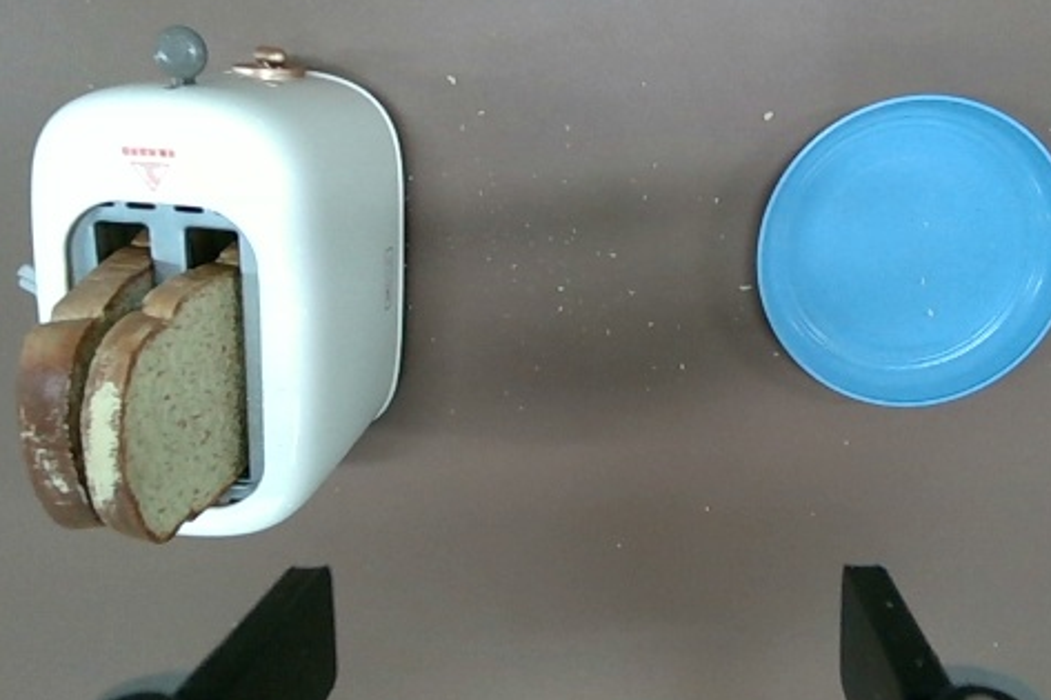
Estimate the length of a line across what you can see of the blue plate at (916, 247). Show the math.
Actual size: about 19.9 cm
Edges: (917, 96), (917, 405)
Apparent size = 405 - 96 = 309 px
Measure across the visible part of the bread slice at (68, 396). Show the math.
Actual size: about 10.3 cm
Edges: (44, 506), (98, 265)
Apparent size = sqrt((98 - 44)^2 + (506 - 265)^2) = 247 px
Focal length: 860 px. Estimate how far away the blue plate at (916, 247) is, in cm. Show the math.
Distance from the camera = focal length * actual size / apparent size = 860 * 19.9 / 309 = 55.4 cm
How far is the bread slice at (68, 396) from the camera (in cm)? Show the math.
Distance from the camera = focal length * actual size / apparent size = 860 * 10.3 / 247 = 35.9 cm
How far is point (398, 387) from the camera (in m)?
0.582
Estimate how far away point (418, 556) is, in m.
0.612
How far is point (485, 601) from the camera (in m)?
0.621
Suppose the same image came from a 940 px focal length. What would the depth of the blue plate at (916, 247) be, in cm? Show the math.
Distance from the camera = focal length * actual size / apparent size = 940 * 19.9 / 309 = 60.5 cm
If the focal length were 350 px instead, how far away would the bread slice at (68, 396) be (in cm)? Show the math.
Distance from the camera = focal length * actual size / apparent size = 350 * 10.3 / 247 = 14.6 cm
